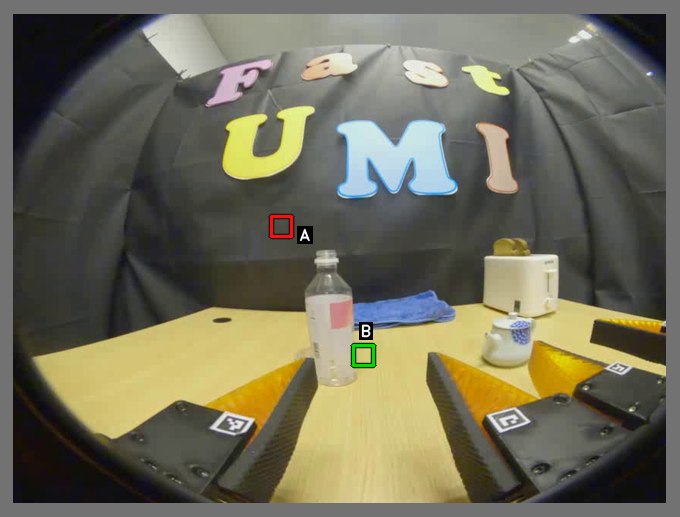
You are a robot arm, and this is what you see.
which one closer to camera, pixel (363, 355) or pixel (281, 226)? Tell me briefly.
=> Measured from the camera, the closer of pixel (363, 355) and pixel (281, 226) is pixel (363, 355).
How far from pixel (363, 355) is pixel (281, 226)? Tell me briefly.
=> The real-world distance between pixel (281, 226) and pixel (363, 355) is approximately 0.518m.
